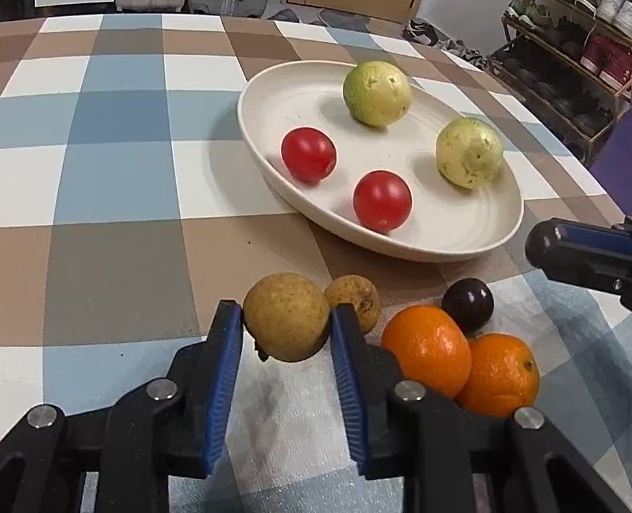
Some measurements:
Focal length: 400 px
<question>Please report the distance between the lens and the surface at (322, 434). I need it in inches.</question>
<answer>6.2 in.</answer>
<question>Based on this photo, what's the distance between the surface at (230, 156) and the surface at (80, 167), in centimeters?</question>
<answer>9.9 cm.</answer>
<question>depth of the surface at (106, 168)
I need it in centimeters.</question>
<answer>21.4 cm.</answer>
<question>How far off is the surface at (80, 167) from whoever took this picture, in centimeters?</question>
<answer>20.9 cm.</answer>
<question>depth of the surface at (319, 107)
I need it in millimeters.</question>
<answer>312 mm.</answer>
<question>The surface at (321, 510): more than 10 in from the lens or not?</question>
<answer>No.</answer>
